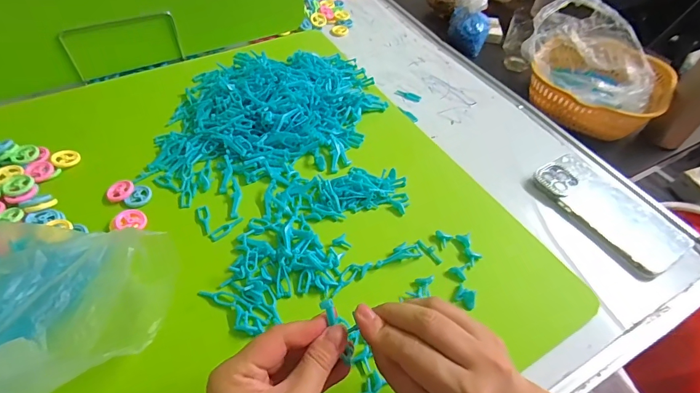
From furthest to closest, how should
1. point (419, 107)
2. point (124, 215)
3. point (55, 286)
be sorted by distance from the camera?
point (419, 107), point (124, 215), point (55, 286)

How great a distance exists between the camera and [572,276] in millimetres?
395

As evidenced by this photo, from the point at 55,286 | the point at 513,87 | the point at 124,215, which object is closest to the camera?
the point at 55,286

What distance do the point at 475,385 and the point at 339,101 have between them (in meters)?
0.40

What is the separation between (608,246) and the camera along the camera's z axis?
1.387 feet

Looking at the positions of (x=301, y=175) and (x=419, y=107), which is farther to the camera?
(x=419, y=107)

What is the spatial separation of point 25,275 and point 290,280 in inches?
8.75

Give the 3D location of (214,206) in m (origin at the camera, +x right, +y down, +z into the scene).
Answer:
(-0.152, 0.012, 0.430)

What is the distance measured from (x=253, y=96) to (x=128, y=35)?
0.20 m

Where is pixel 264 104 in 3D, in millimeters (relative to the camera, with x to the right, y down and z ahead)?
(-110, -118, 491)

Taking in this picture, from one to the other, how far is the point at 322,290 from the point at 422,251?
11.3 centimetres

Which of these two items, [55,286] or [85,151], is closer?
[55,286]

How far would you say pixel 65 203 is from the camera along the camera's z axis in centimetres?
40.9

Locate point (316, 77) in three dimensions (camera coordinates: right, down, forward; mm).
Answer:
(-49, -171, 550)

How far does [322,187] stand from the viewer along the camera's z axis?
0.45 metres

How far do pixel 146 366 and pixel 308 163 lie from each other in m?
0.27

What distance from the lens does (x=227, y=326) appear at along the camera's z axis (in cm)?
35.1

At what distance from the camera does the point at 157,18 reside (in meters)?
0.53

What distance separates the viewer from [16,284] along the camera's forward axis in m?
0.31

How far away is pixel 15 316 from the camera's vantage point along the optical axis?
0.29 meters

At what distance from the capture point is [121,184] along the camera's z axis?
1.415 feet

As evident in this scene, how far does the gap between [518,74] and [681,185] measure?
2.193ft

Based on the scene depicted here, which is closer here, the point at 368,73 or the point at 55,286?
the point at 55,286
